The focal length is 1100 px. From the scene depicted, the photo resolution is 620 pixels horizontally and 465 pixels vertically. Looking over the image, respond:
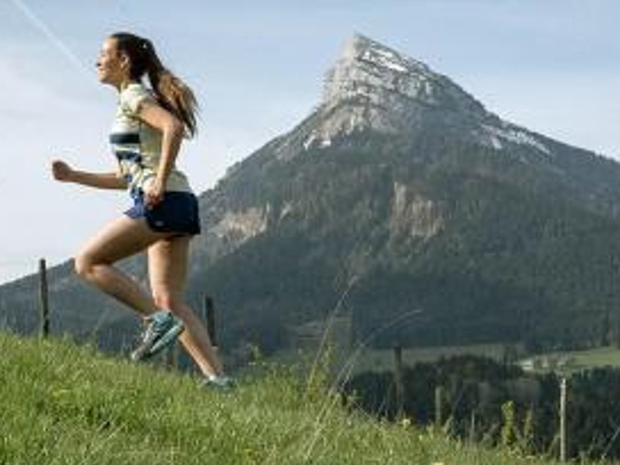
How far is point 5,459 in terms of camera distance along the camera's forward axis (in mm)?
4680

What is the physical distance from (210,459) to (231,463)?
112 mm

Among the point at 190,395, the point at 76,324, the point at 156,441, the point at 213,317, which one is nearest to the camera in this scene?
the point at 156,441

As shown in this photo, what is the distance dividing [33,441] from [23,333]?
6.36 meters

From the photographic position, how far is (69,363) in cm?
807

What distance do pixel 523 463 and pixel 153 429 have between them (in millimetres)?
4689

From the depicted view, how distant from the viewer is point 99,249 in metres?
8.93

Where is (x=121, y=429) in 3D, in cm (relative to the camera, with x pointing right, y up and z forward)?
(-102, -108, 600)

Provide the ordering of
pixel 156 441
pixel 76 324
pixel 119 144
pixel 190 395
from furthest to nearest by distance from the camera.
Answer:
pixel 76 324, pixel 119 144, pixel 190 395, pixel 156 441

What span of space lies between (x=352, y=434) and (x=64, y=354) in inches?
92.9

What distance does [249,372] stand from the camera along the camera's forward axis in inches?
455

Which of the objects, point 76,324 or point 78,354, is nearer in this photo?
point 78,354

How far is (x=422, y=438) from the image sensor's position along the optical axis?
9961mm

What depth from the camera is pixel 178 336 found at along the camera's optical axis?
369 inches

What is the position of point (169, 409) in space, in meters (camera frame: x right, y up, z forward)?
(-0.87, -1.11, 6.87)

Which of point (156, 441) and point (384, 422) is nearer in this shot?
point (156, 441)

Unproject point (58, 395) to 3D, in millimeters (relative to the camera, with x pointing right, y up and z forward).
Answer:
(-1438, -938, 6357)

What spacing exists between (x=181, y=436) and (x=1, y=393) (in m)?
0.99

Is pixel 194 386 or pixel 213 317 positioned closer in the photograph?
pixel 194 386

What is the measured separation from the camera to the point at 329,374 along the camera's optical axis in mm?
10620

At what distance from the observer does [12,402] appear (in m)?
5.87

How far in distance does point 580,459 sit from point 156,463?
26.1 ft

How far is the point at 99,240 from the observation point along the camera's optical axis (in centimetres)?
894
